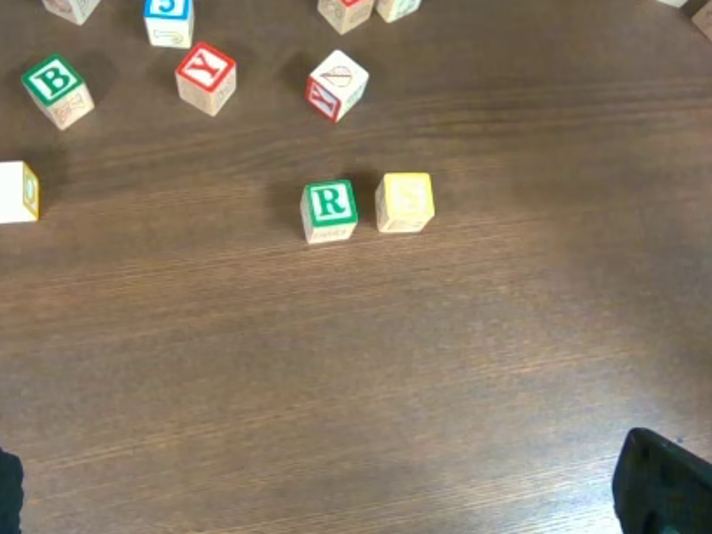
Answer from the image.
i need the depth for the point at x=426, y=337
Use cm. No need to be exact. 38 cm
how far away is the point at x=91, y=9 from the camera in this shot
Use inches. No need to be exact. 16 in
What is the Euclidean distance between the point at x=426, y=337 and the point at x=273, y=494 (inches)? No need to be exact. 5 in
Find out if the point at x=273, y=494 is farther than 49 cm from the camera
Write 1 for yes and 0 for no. 0
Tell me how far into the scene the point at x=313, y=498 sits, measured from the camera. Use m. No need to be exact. 0.34 m
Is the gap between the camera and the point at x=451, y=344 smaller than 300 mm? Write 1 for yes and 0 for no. 0
